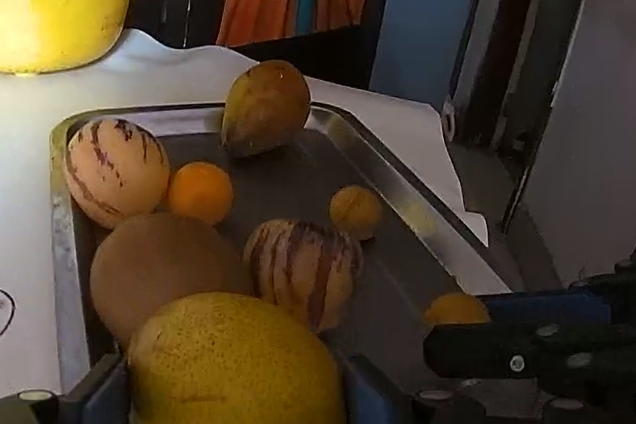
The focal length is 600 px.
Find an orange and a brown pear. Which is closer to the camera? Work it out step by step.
Orange: at (200, 193), depth ~ 29.2 cm
Brown pear: at (264, 119), depth ~ 36.0 cm
Compare the depths: 29.2 < 36.0
Answer: orange
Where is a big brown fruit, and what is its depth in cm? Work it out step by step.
Location: (163, 263)
Edge pixels: (91, 298), (227, 239)
Span in pixels = sqrt((227 - 91)**2 + (298 - 239)**2) = 148 px
True span ~ 5.5 cm
Distance from the camera = focal length * true span / span in pixels = 600 * 5.5 / 148 = 22.3 cm
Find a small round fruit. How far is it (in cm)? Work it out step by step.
Location: (355, 213)
Edge pixels: (330, 199), (379, 224)
Span in pixels = sqrt((379 - 330)**2 + (224 - 199)**2) = 55 px
True span ~ 2.8 cm
Distance from the camera = focal length * true span / span in pixels = 600 * 2.8 / 55 = 30.5 cm
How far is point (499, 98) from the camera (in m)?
2.25
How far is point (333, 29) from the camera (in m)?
1.25
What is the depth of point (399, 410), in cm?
11.2
